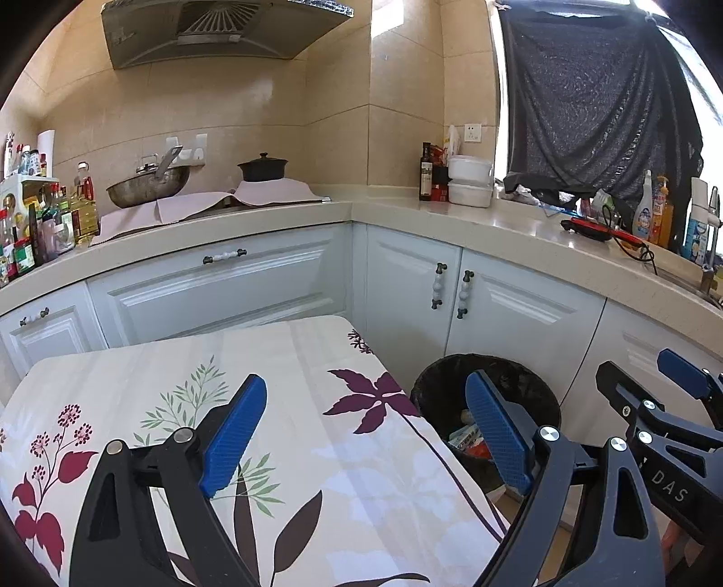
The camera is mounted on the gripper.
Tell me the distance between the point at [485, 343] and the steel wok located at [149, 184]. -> 100.6 cm
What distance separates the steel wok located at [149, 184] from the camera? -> 55.9 cm
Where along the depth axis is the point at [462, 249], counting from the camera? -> 59.3 cm
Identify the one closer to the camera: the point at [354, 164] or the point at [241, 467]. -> the point at [241, 467]
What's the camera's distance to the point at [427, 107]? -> 95.1 cm
